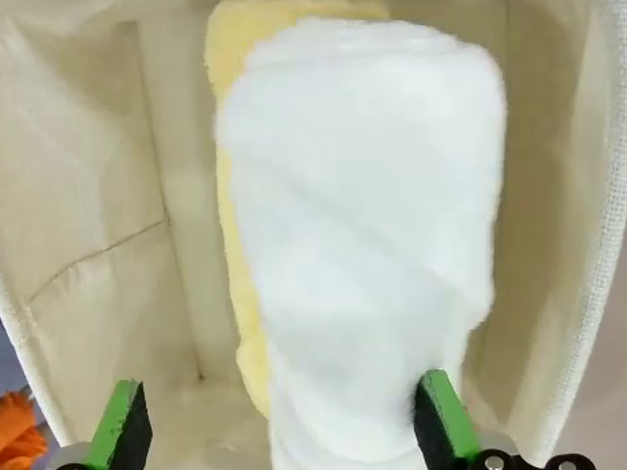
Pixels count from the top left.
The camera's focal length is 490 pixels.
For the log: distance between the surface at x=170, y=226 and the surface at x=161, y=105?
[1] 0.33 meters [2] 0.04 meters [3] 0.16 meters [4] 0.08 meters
[4] 0.08 meters
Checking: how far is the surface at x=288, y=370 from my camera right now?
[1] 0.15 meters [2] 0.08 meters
[1] 0.15 meters
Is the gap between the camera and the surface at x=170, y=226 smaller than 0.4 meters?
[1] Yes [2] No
[1] Yes
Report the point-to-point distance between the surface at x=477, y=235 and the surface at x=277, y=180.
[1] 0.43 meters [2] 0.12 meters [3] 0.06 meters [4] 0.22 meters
[3] 0.06 meters
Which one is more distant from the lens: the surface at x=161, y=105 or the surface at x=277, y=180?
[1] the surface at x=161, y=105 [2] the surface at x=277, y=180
[1] the surface at x=161, y=105
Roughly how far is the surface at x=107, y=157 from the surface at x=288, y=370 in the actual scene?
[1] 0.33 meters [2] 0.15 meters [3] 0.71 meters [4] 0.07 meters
[2] 0.15 meters
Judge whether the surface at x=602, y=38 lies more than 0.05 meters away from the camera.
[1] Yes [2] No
[1] Yes
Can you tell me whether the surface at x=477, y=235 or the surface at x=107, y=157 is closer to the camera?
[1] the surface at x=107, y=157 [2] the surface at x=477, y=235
[2] the surface at x=477, y=235
